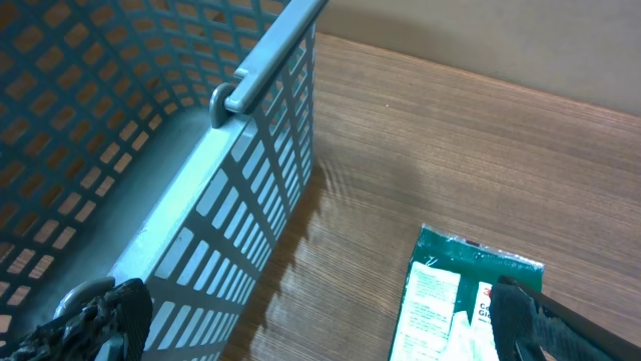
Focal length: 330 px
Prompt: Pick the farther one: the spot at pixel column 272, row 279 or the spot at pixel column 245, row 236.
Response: the spot at pixel column 272, row 279

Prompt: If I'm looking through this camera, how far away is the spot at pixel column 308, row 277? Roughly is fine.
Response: 38 centimetres

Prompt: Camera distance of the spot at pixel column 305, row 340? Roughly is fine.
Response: 35 centimetres

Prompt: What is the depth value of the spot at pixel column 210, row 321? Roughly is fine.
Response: 25 centimetres

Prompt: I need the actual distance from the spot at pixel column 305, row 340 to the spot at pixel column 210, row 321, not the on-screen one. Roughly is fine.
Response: 14 centimetres

